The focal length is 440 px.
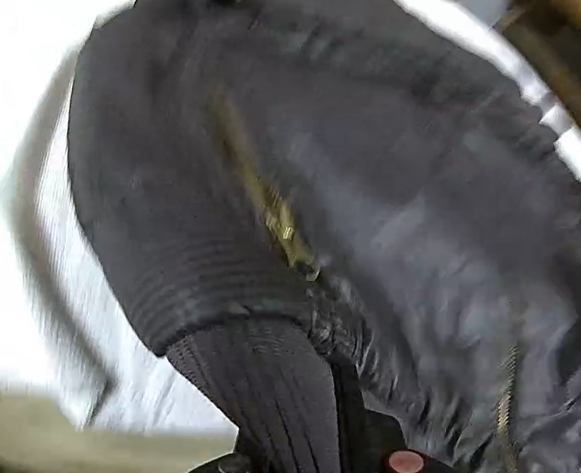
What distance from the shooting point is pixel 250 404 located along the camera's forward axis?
0.090 metres

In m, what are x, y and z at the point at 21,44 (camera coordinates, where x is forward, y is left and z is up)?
(0.228, 0.176, 0.127)

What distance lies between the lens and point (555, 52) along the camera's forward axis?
3.374 feet

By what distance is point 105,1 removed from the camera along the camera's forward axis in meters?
0.290

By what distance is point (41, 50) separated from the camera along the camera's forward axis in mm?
233

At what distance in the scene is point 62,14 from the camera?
260mm

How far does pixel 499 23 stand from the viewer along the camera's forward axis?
1.179 metres

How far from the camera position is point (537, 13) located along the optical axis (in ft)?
3.499

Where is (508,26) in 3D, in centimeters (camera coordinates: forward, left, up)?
(117.2, -68.8, 68.7)

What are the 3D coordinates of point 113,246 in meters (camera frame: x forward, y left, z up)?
(0.119, 0.051, -0.002)

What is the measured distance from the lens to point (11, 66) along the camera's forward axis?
21.5 cm

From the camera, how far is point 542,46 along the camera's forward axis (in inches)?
41.89
